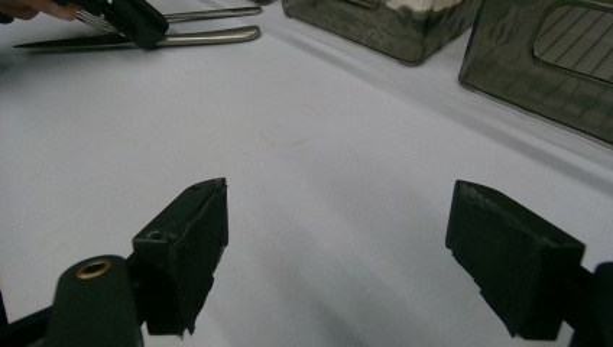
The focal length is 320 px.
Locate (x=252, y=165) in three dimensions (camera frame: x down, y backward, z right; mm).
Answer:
(-5, -182, -31)

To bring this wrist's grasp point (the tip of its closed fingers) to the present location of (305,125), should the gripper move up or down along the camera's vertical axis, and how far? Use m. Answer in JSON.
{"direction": "up", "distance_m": 0.037}

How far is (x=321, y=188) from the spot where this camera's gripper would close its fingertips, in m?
0.05

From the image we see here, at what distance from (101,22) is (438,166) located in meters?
0.35

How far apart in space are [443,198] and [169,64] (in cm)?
23.8

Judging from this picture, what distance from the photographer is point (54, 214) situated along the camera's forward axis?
17.7cm

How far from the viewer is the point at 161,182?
18.2 cm

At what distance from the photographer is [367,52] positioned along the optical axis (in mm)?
239

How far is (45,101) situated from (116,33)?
3.86 inches

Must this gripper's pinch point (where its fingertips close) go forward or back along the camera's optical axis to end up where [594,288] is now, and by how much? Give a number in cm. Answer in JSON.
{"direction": "back", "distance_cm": 5.4}

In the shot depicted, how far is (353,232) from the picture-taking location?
147mm

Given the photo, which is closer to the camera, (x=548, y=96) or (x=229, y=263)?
(x=229, y=263)

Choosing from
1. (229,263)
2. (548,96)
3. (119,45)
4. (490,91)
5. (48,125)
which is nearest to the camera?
(229,263)

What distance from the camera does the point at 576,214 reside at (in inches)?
5.48

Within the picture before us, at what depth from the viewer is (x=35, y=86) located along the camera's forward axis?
0.27 metres

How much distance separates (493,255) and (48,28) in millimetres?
458

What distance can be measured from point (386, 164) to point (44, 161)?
0.22 m

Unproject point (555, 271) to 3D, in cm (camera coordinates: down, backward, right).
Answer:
(2.0, -6.3, 5.0)

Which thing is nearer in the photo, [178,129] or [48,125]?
[178,129]

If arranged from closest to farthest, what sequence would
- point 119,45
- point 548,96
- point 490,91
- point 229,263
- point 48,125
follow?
point 229,263 → point 548,96 → point 490,91 → point 48,125 → point 119,45

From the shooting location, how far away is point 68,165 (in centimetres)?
20.1

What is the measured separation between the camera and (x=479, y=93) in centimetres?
19.6

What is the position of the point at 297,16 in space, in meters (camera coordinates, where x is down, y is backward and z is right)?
(-0.141, -0.282, -0.008)

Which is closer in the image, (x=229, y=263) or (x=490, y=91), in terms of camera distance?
(x=229, y=263)

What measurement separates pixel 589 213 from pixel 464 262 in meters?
0.10

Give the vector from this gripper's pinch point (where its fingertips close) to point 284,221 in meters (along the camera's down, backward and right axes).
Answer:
(0.017, -0.043, -0.020)

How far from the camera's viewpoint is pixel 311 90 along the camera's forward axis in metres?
0.22
